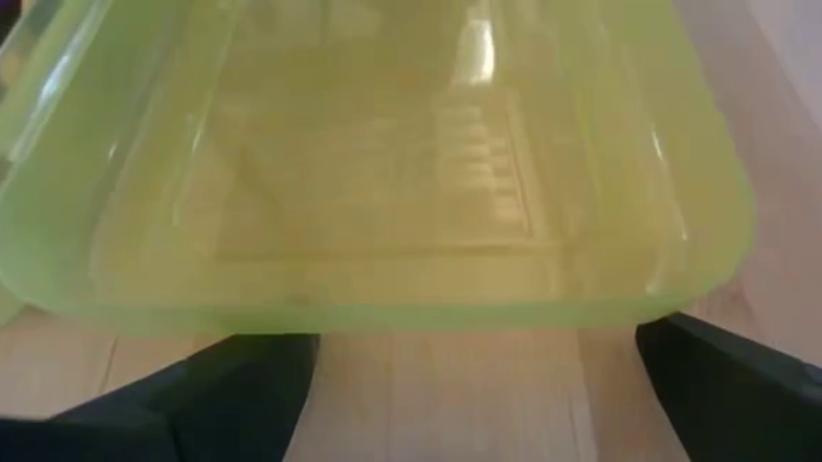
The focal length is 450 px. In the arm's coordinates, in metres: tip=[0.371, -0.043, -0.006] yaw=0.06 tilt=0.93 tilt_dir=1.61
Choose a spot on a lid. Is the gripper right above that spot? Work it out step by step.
Lid: pixel (318, 166)
Spot straight below the gripper: (484, 331)
Offset right in the image ≈ -0.046 m
Offset up in the image ≈ 0.049 m
Image right, in the arm's axes = (cos(yaw), sin(yaw)) = (cos(0.06), sin(0.06)) = (0.998, 0.060)
Image up, in the arm's axes = (-sin(yaw), cos(yaw)) = (-0.060, 0.998)
Move = offset right × image right + offset up × image up = -0.046 × (0.998, 0.060) + 0.049 × (-0.060, 0.998) = (-0.049, 0.046) m
Target = tip + move = (0.371, -0.043) + (-0.049, 0.046) = (0.322, 0.003) m
Distance to move = √((-0.049)² + 0.046²) = 0.067 m
Lined up (within 0.02 m)? 0.067 ≥ 0.02, so no
